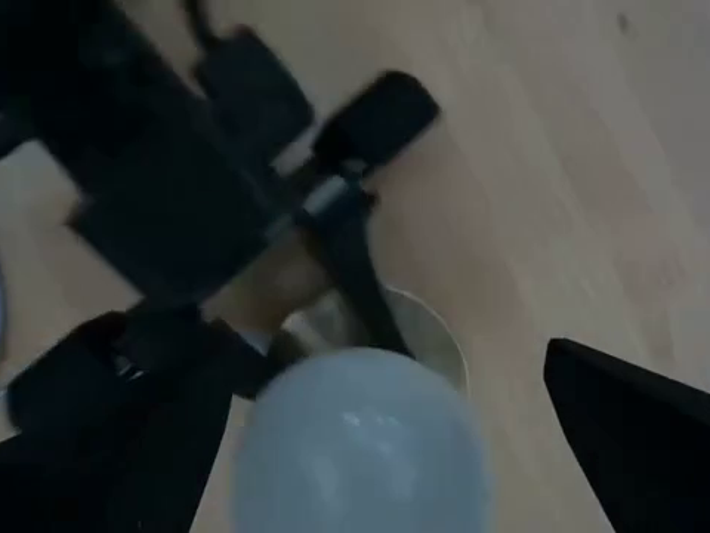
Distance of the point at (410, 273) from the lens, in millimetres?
about 252 millimetres

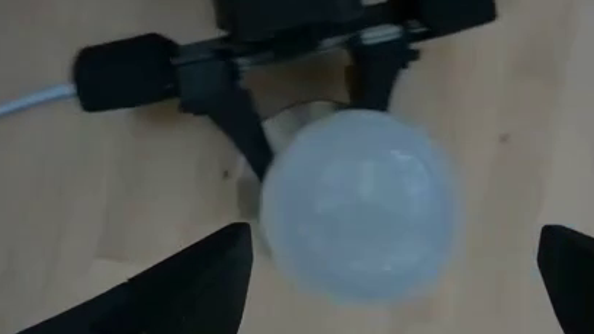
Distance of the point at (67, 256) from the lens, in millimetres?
about 271 millimetres

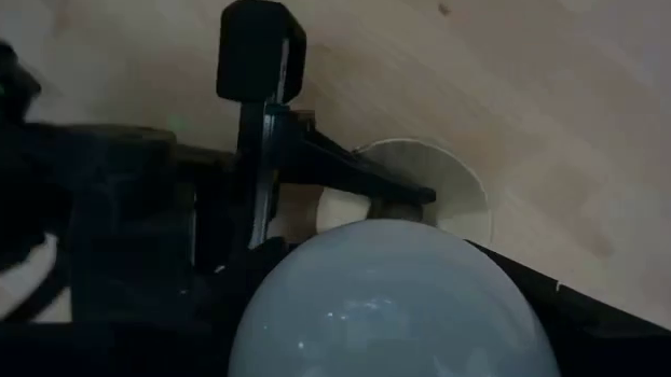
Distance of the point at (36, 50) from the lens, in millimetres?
about 245 millimetres

